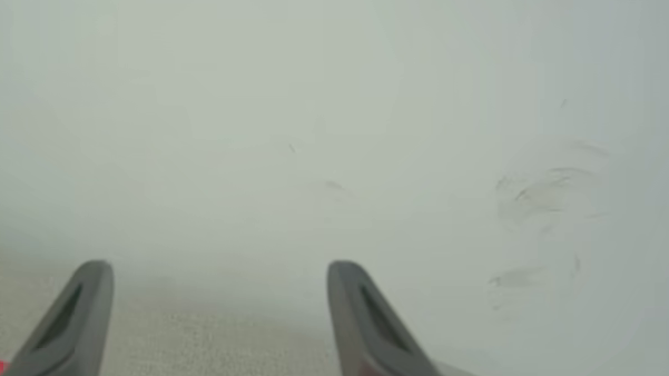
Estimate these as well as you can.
**Question:** the pale wall at (x=283, y=17) further than 750 mm from cam
(yes/no)
**Answer:** No

**Question:** Guess how far the spot at pixel (x=535, y=137) is from the lens. Answer in millimetres. No need to be exact. Digits only.
**Answer:** 543

**Question:** Who's closer to the camera, the spot at pixel (x=395, y=77) or the spot at pixel (x=642, y=364)?
**Answer:** spot at pixel (x=395, y=77)

**Question:** Given 1000 mm, is the spot at pixel (x=127, y=274) nearer the camera than that? (yes/no)
**Answer:** Yes

**Question:** Depth estimate for the spot at pixel (x=495, y=154), please. Answer in millimetres. No need to be exact. Digits only.
**Answer:** 545

**Question:** If I drew a straight line from the pale wall at (x=283, y=17) to the spot at pixel (x=642, y=364), how long would it be in millimetres? No need to be exact. Digits only.
**Answer:** 542

**Question:** Estimate depth: the spot at pixel (x=220, y=35). Answer in millimetres. No need to be exact. Digits only.
**Answer:** 484

